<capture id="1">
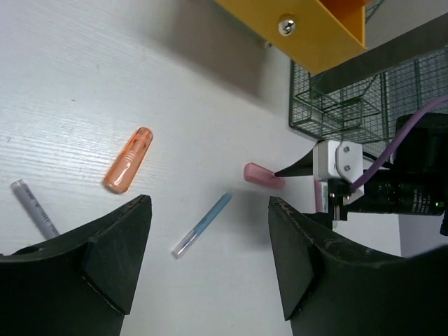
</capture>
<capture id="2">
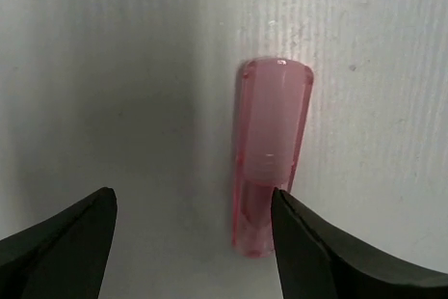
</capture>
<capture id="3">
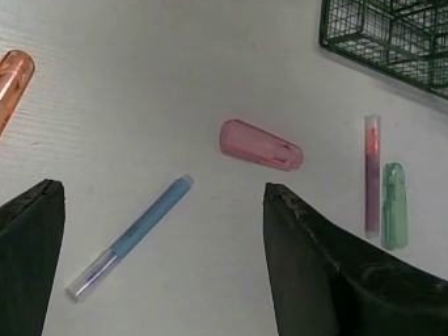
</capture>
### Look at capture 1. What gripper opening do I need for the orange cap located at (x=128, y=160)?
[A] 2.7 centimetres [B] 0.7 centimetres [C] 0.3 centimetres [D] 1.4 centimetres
[A]

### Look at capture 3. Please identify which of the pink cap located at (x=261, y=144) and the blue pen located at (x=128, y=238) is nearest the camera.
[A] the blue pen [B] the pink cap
[A]

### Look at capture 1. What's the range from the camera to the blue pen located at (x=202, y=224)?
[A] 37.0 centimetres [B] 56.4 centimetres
[A]

